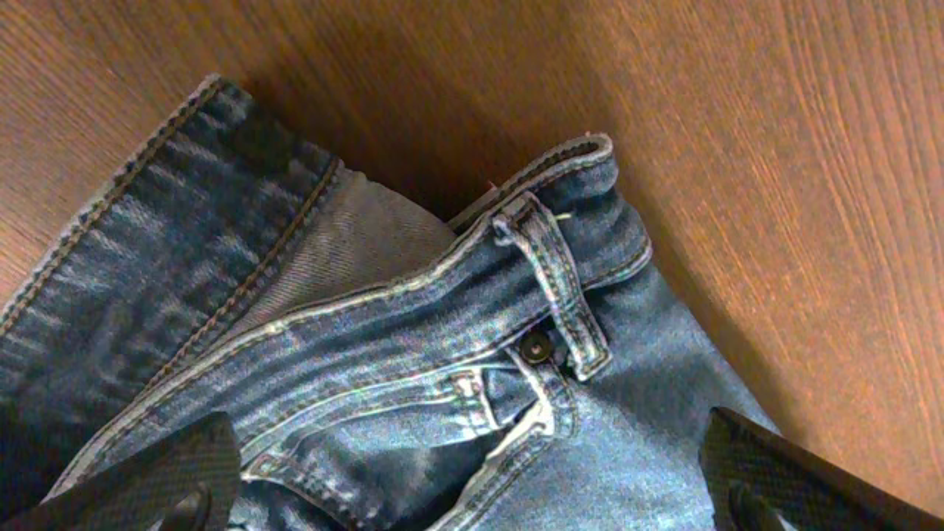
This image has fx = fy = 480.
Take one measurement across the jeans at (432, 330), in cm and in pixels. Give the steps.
Physical size ≈ 23.5 cm
Edges: (34, 277), (732, 371)
Size in pixels = √((732 - 34)² + (371 - 277)²) = 704 px
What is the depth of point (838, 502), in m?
0.061
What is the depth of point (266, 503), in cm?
15.6
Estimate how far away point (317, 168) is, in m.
0.135
